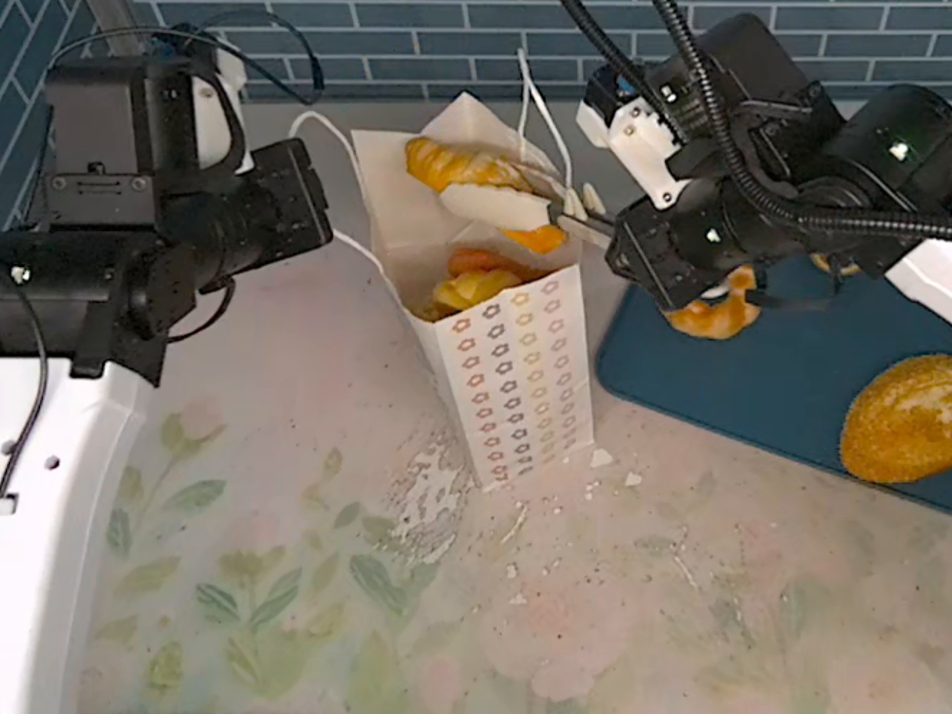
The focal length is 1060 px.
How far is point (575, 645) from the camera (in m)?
0.85
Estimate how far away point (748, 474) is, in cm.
95.1
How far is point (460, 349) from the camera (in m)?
0.76
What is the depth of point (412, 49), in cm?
124.1
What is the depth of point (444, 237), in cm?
96.8
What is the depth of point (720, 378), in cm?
100.2
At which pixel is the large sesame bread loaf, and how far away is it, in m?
(918, 417), 0.921 m
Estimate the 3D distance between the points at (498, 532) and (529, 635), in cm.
9.1
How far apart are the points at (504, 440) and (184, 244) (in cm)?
42.3
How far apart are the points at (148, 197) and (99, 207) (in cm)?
2.4
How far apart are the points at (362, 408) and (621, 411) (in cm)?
24.4
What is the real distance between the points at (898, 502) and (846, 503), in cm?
4.5
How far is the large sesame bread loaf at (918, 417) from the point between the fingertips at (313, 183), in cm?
54.6
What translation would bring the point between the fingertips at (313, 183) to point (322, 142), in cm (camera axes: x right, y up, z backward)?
-0.5, 2.9, -3.7
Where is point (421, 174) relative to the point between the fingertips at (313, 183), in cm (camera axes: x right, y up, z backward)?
5.6, 0.8, -8.9
